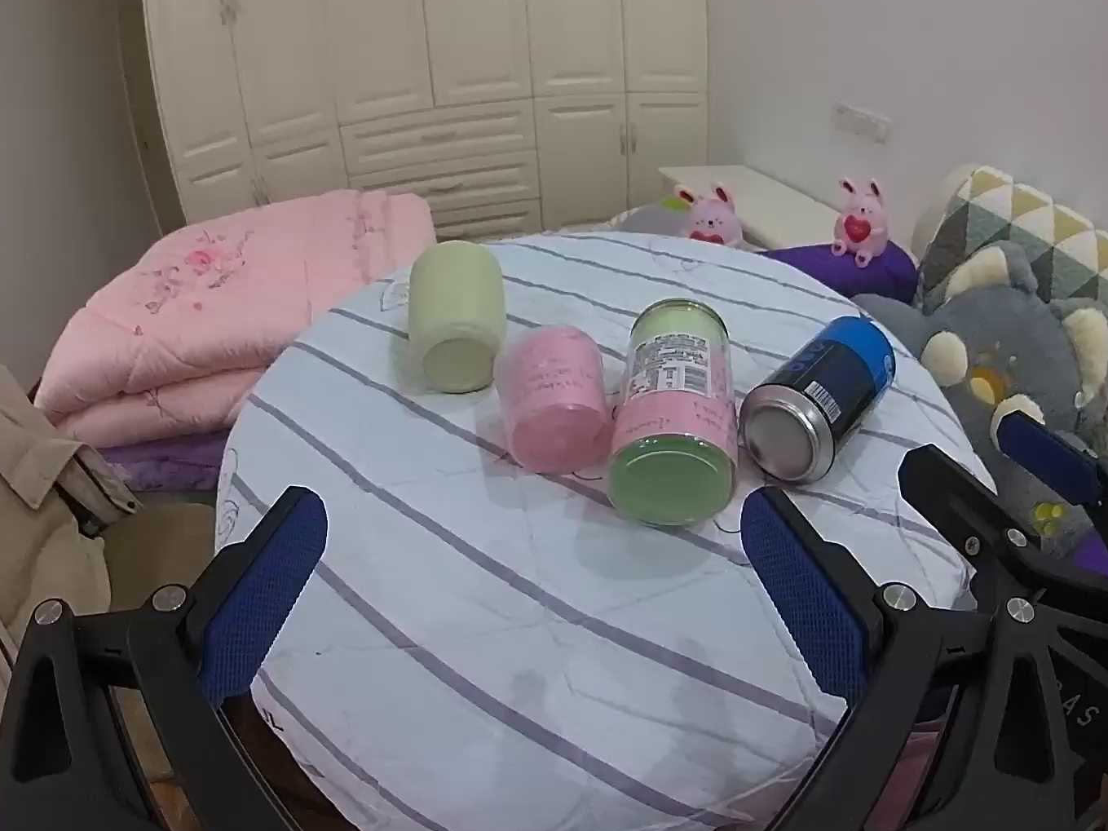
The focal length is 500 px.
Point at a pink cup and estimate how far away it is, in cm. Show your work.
Pixel: (548, 373)
Opposite edges: (542, 328), (566, 472)
Size in the image = √((566 − 542)² + (472 − 328)²) = 146 px
Actual size ≈ 8.7 cm
Depth = focal length × actual size / size in the image = 500 × 8.7 / 146 = 29.8 cm
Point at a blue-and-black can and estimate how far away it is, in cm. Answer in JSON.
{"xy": [801, 414], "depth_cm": 23.3}
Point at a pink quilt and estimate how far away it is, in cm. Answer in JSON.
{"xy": [163, 355], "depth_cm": 75.3}
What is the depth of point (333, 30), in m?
1.571
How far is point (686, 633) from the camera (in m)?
0.191
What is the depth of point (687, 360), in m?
0.259
